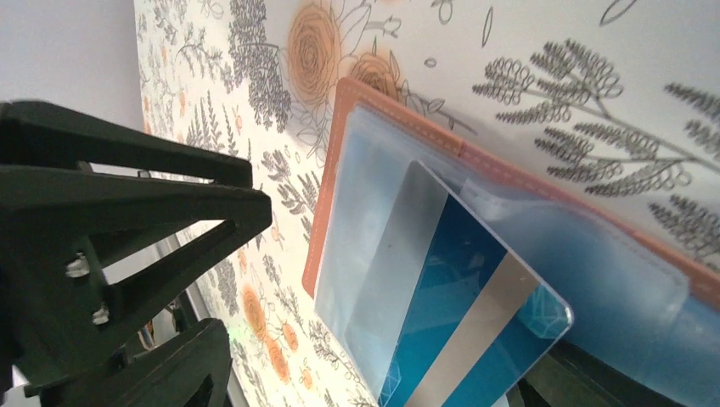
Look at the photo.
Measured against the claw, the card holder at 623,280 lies right.
